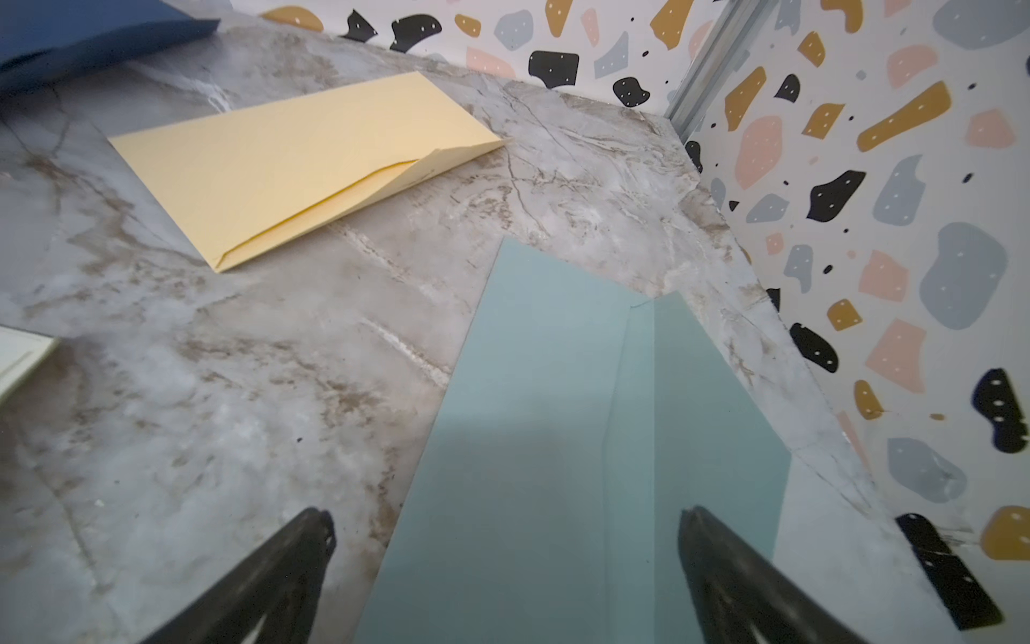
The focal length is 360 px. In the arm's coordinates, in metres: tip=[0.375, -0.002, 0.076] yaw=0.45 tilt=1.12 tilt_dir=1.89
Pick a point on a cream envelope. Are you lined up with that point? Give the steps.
Cream envelope: at (252, 175)
Where the gripper would land if lowered straight down: (470, 551)
Offset right in the image ≈ -0.142 m
Offset up in the image ≈ 0.171 m
Image right, in the arm's axes = (cos(yaw), sin(yaw)) = (cos(0.45), sin(0.45)) = (0.900, 0.435)
Image up, in the arm's axes = (-sin(yaw), cos(yaw)) = (-0.435, 0.900)
Move = offset right * image right + offset up * image up = -0.142 * (0.900, 0.435) + 0.171 * (-0.435, 0.900) = (-0.202, 0.092) m
Goal = tip + move = (0.375, -0.002) + (-0.202, 0.092) = (0.173, 0.090) m
Length of the move = sqrt((-0.202)^2 + 0.092^2) = 0.222 m
Lined up (within 0.02 m)? 0.222 >= 0.02, so no
